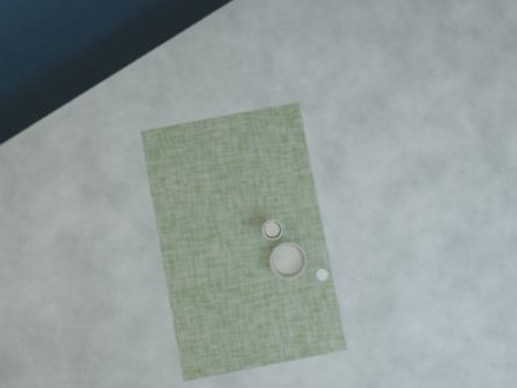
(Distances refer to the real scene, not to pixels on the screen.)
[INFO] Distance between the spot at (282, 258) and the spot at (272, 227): 5.6 cm
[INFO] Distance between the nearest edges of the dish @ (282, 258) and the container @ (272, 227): 1.3 cm
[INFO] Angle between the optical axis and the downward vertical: 4 degrees
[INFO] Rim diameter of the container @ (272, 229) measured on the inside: 2.8 cm
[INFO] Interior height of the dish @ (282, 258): 1.7 cm
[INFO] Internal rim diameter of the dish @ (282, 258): 5.5 cm
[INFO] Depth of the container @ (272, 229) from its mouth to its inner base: 4.5 cm
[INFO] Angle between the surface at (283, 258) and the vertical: 90 degrees
